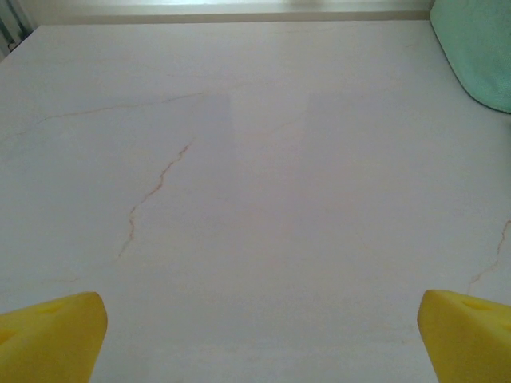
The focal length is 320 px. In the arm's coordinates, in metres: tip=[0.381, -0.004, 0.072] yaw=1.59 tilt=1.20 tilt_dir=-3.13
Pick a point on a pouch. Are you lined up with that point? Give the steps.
Pouch: pixel (479, 56)
Going straight down, the gripper lands at: (259, 361)
Offset right in the image ≈ 0.183 m
Offset up in the image ≈ 0.218 m
Image right, in the arm's axes = (cos(yaw), sin(yaw)) = (cos(1.59), sin(1.59)) = (-0.019, 1.000)
Image up, in the arm's axes = (-sin(yaw), cos(yaw)) = (-1.000, -0.019)
Move = offset right × image right + offset up × image up = 0.183 × (-0.019, 1.000) + 0.218 × (-1.000, -0.019) = (-0.221, 0.179) m
Target = tip + move = (0.381, -0.004) + (-0.221, 0.179) = (0.160, 0.175) m
Length of the move = √((-0.221)² + 0.179²) = 0.284 m
Lined up (within 0.02 m)? 0.284 ≥ 0.02, so no
